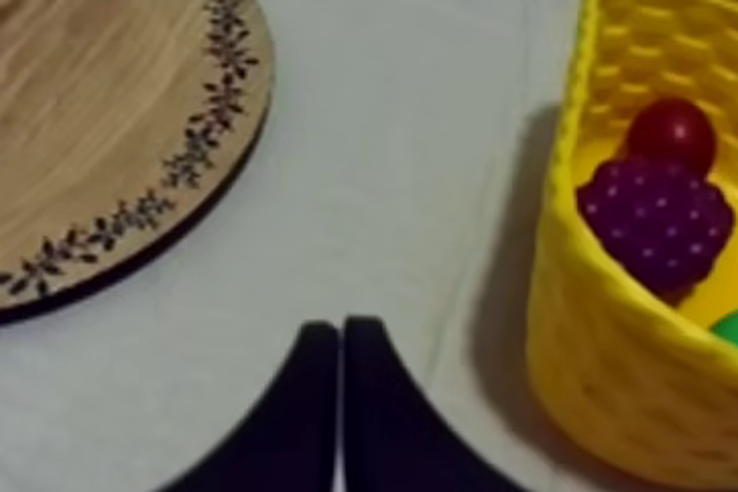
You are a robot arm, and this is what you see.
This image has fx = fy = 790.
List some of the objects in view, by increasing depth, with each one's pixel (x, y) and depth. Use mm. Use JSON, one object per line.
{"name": "purple toy grapes", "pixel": [667, 226], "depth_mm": 310}
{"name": "red ball", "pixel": [675, 131], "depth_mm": 357}

